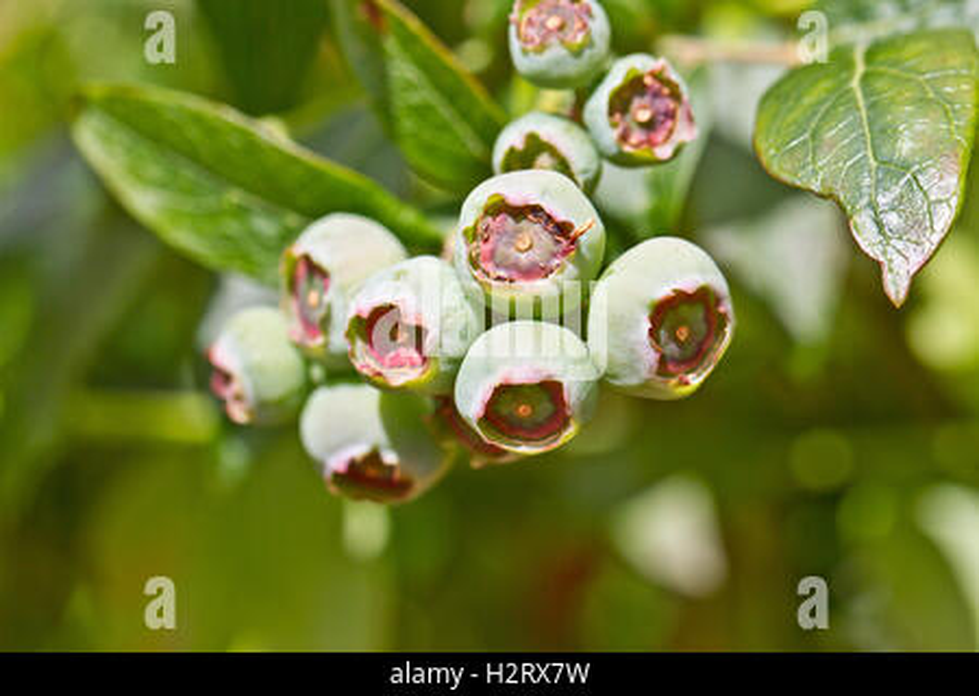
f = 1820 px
Let's figure out how wide the unripe blueberry at pixel [660, 318] is. Use m. Tell me briefly. Answer: The real width of the unripe blueberry at pixel [660, 318] is roughly 0.011m.
